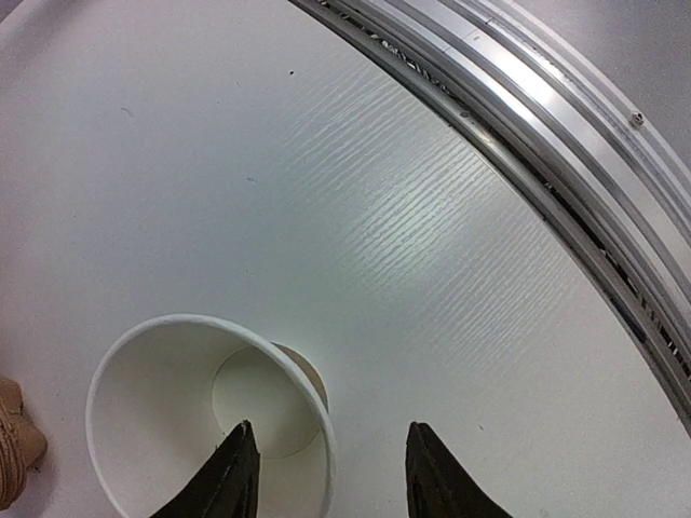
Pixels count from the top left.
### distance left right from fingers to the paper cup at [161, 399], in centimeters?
6.8 cm left

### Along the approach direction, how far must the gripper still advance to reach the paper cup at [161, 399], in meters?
0.027 m

